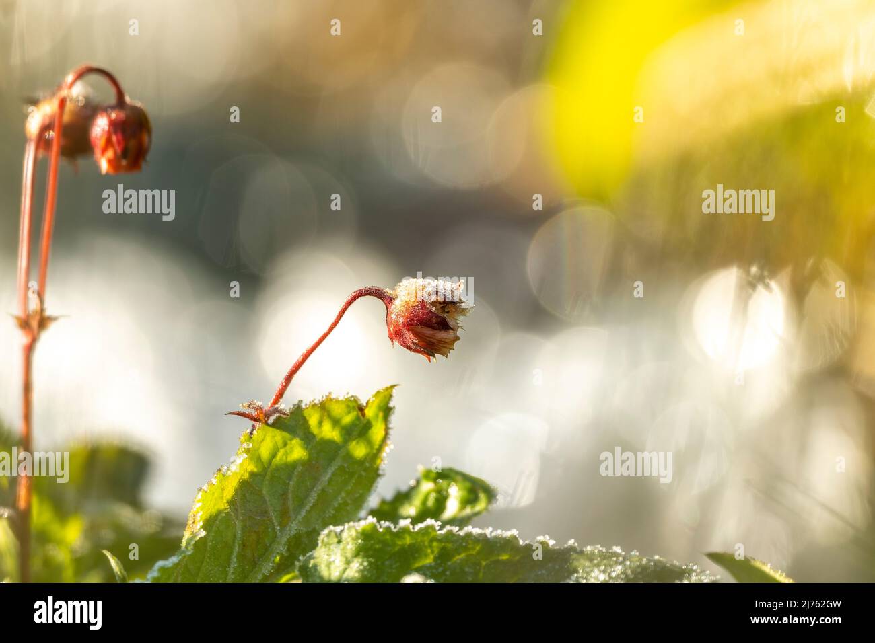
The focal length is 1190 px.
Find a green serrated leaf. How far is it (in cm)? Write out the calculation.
Location: (470, 556)
Opposite edges: (305, 556), (711, 578)
Size in pixels = √((711 − 305)² + (578 − 556)²) = 407 px
Physical size ≈ 5.7 cm
Distance = focal length × physical size ÷ size in pixels = 1190 × 5.7 ÷ 407 = 16.7 cm
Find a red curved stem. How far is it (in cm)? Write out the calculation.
Location: (56, 161)
Opposite edges: (42, 299), (87, 64)
Size in pixels = √((87 − 42)² + (299 − 64)²) = 239 px
Physical size ≈ 4.3 cm
Distance = focal length × physical size ÷ size in pixels = 1190 × 4.3 ÷ 239 = 21.4 cm
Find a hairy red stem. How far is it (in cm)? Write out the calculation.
Location: (43, 275)
Opposite edges: (18, 576), (71, 72)
Size in pixels = √((71 − 18)² + (576 − 72)²) = 507 px
Physical size ≈ 9.0 cm
Distance = focal length × physical size ÷ size in pixels = 1190 × 9.0 ÷ 507 = 21.1 cm
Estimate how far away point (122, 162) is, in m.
0.22
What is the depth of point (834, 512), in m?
0.29
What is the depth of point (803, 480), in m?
0.31
